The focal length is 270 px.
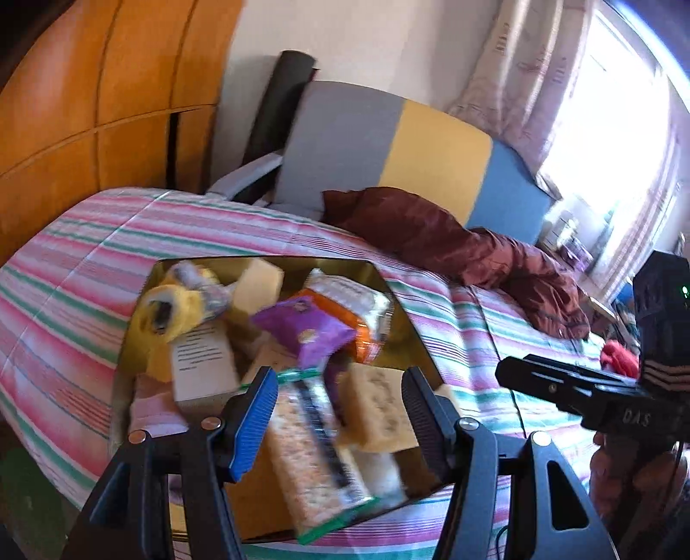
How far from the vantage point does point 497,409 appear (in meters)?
0.28

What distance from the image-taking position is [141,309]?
0.538 ft

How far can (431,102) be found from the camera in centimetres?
89.7

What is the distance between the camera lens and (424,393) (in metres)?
0.09

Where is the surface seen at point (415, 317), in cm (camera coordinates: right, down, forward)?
(10.7, 2.3, 36.1)

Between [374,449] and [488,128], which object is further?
[488,128]

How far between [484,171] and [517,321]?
70.2 centimetres

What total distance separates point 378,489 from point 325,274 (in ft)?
0.83

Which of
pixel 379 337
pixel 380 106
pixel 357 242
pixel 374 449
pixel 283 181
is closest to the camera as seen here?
pixel 374 449

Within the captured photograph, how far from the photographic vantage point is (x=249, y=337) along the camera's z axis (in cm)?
21.6

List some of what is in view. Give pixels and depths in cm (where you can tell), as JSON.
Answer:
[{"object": "chair", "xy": [388, 142], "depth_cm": 83.4}, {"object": "green-edged cracker packet", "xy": [311, 448], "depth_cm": 13.9}, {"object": "gold tray", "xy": [390, 289]}, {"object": "purple packet", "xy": [302, 332], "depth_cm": 18.9}]

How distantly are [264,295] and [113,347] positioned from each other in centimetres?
19.0

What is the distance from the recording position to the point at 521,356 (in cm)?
37.2

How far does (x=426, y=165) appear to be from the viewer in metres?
0.85

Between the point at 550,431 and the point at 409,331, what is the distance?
28.5cm

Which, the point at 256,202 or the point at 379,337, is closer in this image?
the point at 379,337

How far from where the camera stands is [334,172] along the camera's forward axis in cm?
90.9

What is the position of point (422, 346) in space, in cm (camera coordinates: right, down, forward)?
(8.3, 4.6, 25.5)
